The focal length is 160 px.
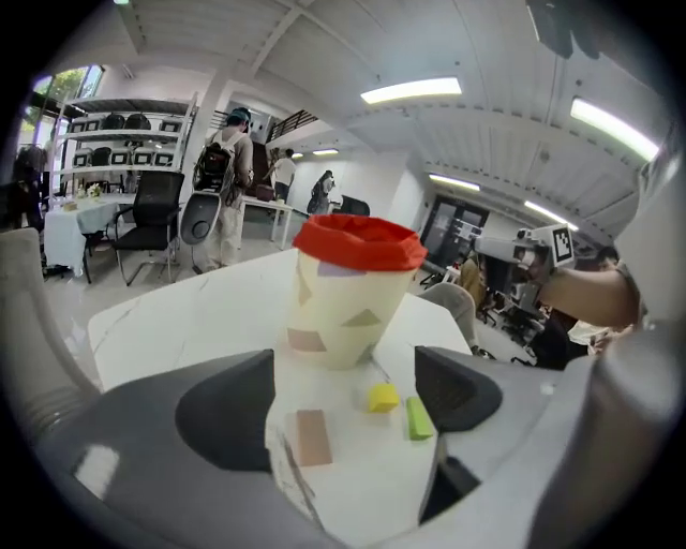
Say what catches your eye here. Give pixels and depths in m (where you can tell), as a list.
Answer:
- yellow block [383, 398]: 0.175 m
- white table [193, 311]
- green block [420, 418]
- tan block [313, 438]

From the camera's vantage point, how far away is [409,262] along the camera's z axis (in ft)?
0.574

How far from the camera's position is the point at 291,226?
4.195 meters

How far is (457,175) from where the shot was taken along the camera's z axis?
305.1 centimetres

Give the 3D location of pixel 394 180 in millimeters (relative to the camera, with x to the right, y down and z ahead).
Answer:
(1147, -2179, 3463)

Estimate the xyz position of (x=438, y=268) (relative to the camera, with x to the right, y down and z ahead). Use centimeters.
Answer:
(311.5, -9.9, 501.5)

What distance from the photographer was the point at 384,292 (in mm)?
181

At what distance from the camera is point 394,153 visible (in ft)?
10.974

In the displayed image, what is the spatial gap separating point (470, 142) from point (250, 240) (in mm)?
4279

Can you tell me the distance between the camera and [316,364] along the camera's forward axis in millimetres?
227

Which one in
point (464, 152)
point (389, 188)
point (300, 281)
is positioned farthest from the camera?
point (389, 188)

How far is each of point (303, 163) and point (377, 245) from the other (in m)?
7.175

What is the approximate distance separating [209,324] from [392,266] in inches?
11.79

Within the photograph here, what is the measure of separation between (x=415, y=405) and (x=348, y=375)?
11.1 cm

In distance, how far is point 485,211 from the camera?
3.989m

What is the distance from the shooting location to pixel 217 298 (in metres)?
0.272

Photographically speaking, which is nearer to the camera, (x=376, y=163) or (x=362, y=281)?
(x=362, y=281)

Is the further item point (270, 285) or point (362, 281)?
point (270, 285)
